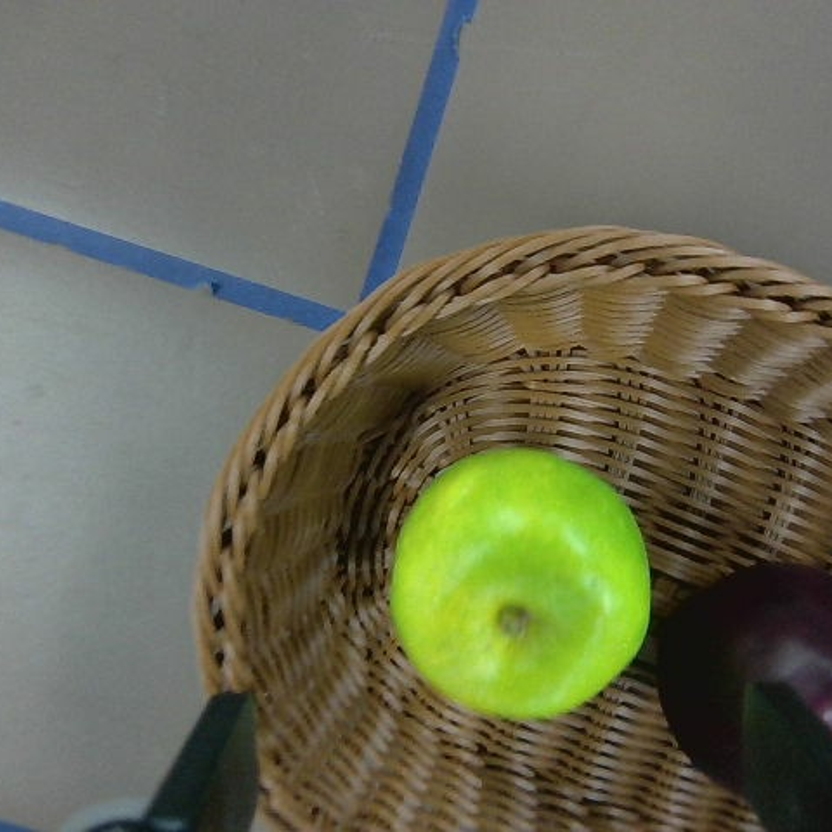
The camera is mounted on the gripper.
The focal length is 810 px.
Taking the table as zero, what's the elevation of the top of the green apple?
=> 8.6 centimeters
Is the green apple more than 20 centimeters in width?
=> No
